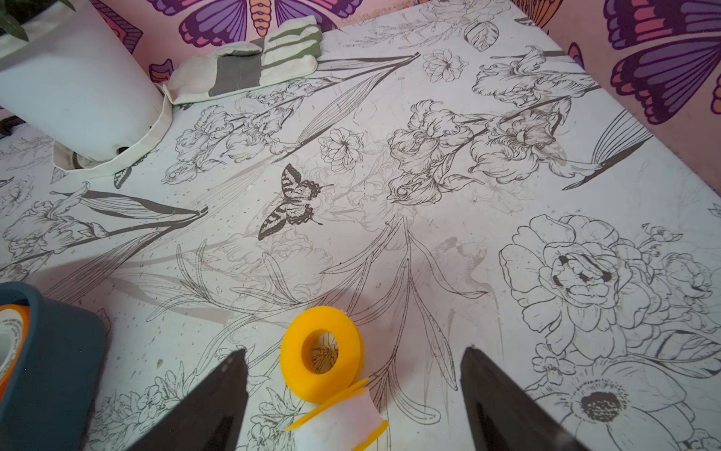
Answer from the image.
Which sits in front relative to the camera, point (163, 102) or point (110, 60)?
point (110, 60)
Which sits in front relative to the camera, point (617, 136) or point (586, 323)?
point (586, 323)
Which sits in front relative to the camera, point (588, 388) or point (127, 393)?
point (588, 388)
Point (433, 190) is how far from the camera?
about 25.3 centimeters
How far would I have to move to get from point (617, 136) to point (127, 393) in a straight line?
about 49.7 centimeters
